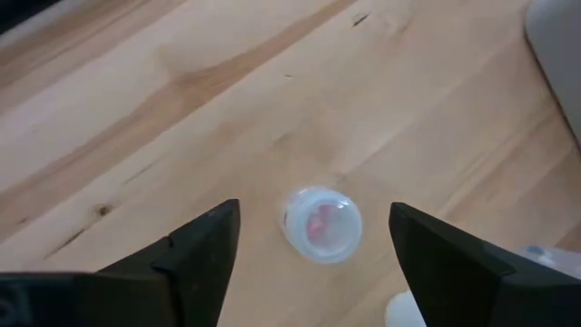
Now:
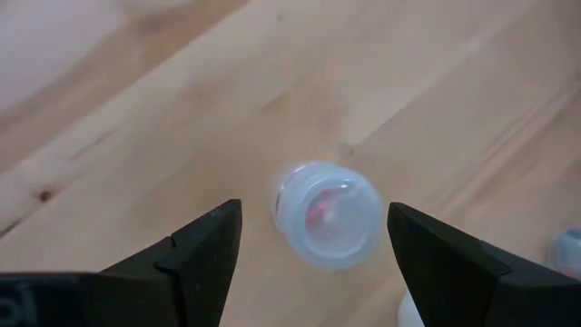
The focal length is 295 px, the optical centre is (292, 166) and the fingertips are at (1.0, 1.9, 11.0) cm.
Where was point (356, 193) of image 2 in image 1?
[344, 210]
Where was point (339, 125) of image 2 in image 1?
[335, 157]
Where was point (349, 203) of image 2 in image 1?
[338, 215]
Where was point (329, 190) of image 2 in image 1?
[324, 207]
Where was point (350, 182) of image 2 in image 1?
[341, 202]
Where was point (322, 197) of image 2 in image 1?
[319, 211]
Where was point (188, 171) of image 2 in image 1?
[214, 193]
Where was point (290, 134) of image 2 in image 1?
[295, 164]
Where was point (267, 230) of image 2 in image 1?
[276, 240]
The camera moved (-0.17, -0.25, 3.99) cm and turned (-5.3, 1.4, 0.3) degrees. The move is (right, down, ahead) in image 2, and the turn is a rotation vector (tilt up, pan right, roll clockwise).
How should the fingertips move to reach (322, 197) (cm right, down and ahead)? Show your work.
Match in image 1: (319, 211)
Lens distortion: small
Corrected for the turn = (319, 211) rotated by (5.3, -1.4, -0.3) degrees = (312, 183)
Disparity in y = 183 − 197 = -14 px
Pixels from centre = 183 − 166 = 17 px
Depth = (focal length × move down − pixels from centre × move ahead) / disparity = (295 × (-0.25) − 17 × 3.99) / (-14) = (-73.75 − 67.83) / (-14) = -141.58 / (-14) = 10.1 cm
Right of the camera = (x − centre x) × depth / focal length = (322 − 292) × 10.1 / 295 = 1.0 cm
Down from the camera = (y − centre y) × depth / focal length = (197 − 166) × 10.1 / 295 = 1.1 cm
From the fingertips = (right, down, depth) − fingertips = (1.0, 1.1, 10.1) − (1.0, 1.9, 11.0) = (0.0, -0.8, -0.9) cm
Would closing now pinch that exact spot? maybe
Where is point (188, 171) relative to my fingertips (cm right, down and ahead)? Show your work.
Match in image 1: (214, 193)
Lens distortion: small
Corrected for the turn = (214, 193) rotated by (5.3, -1.4, -0.3) degrees = (207, 166)
Disparity in x = 207 − 188 = 19 px
Pixels from centre = 207 − 292 = -85 px
Depth = (focal length × move right − pixels from centre × move ahead) / disparity = (295 × (-0.17) − (-85) × 3.99) / 19 = (-50.15 − (-339.15)) / 19 = 289 / 19 = 15.2 cm
Right of the camera = (x − centre x) × depth / focal length = (188 − 292) × 15.2 / 295 = -5.4 cm
Down from the camera = (y − centre y) × depth / focal length = (171 − 166) × 15.2 / 295 = 0.3 cm
From the fingertips = (right, down, depth) − fingertips = (-5.4, 0.3, 15.2) − (1.0, 1.9, 11.0) = (-6.4, -1.6, 4.2) cm
Would closing now pinch that exact spot? no
